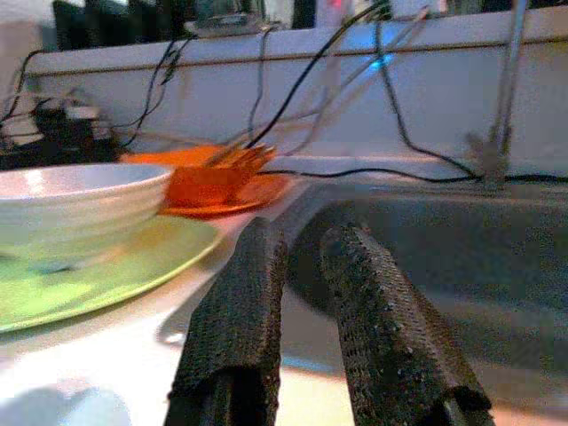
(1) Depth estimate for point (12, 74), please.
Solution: 73.3cm
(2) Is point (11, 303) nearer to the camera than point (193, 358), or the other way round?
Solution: point (193, 358)
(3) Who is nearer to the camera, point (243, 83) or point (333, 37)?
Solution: point (333, 37)
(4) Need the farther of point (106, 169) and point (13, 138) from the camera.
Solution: point (13, 138)
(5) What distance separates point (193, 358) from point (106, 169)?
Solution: 32.4cm
